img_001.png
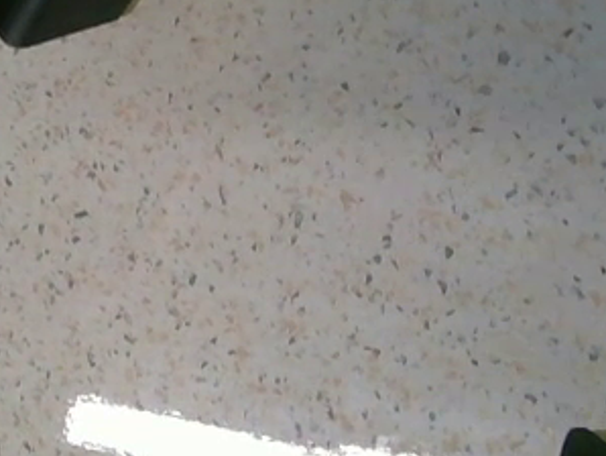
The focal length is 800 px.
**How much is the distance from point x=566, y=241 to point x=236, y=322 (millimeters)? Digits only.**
102

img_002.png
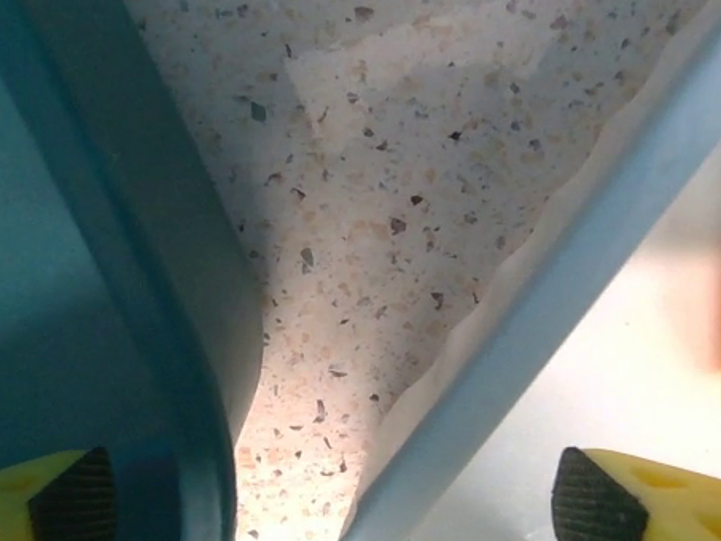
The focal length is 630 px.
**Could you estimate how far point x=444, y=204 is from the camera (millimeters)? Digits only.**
124

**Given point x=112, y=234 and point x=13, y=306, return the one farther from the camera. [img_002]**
point x=13, y=306

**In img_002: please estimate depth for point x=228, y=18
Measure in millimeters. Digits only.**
119

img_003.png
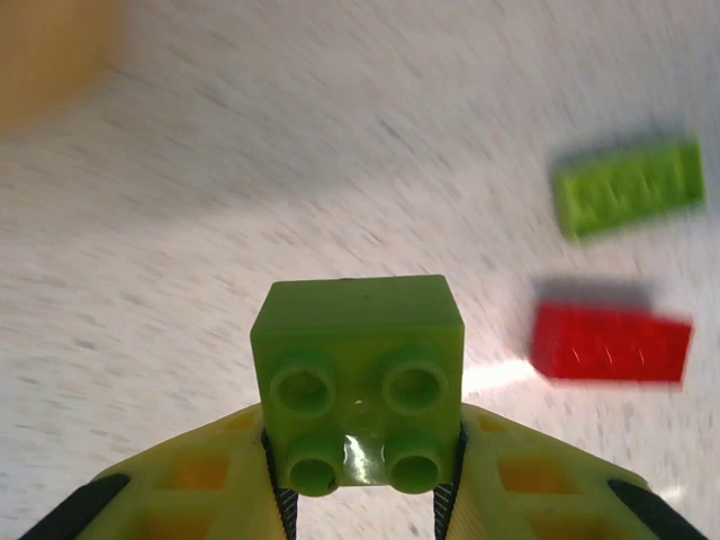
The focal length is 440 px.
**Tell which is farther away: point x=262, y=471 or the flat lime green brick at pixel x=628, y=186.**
flat lime green brick at pixel x=628, y=186

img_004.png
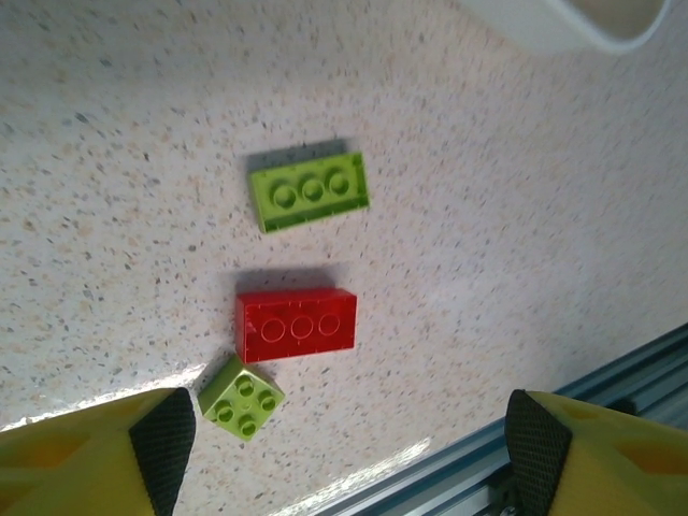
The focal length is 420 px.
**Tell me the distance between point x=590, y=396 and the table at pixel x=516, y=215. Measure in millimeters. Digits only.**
219

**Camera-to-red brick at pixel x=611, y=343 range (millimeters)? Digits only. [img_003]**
189

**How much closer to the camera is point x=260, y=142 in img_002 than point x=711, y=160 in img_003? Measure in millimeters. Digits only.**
79

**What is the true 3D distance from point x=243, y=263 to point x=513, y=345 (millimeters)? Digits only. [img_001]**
84

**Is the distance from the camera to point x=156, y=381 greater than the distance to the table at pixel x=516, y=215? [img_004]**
no

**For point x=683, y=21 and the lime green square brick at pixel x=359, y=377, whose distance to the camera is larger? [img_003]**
point x=683, y=21

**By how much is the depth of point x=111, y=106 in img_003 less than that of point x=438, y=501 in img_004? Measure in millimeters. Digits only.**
159

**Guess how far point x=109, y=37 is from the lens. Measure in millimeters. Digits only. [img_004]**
180

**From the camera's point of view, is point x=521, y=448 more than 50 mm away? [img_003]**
yes

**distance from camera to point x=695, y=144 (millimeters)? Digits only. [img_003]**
188

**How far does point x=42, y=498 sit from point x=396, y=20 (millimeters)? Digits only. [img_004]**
261

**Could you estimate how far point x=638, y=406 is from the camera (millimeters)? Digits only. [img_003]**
220

